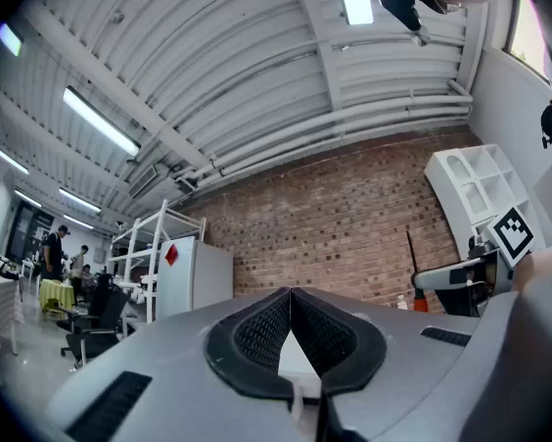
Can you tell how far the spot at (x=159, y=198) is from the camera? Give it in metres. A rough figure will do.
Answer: 2.3m
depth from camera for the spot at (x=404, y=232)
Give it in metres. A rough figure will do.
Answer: 1.0m
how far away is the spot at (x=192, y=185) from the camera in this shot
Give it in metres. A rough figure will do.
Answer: 2.0m
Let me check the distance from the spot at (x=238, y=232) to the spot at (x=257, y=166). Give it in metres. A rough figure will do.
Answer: 0.8m
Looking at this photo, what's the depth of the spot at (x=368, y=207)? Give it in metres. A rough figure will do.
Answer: 1.2m
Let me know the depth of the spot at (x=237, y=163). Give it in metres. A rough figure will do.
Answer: 1.7m
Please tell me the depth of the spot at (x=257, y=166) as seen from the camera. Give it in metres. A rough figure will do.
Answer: 1.7m
